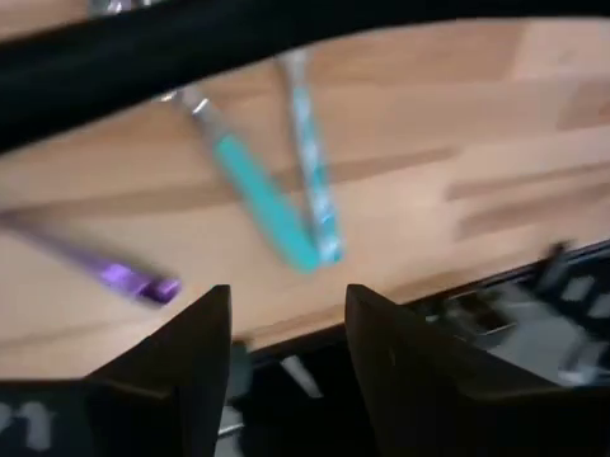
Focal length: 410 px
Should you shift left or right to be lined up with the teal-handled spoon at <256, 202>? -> left
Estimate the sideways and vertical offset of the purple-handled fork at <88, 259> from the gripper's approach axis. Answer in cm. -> 9.8 left; 3.2 down
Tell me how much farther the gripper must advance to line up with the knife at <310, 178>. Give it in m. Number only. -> 0.145
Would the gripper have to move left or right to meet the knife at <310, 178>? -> right
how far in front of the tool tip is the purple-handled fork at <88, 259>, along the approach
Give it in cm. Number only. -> 10.1
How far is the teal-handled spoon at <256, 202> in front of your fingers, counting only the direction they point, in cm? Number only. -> 12.4
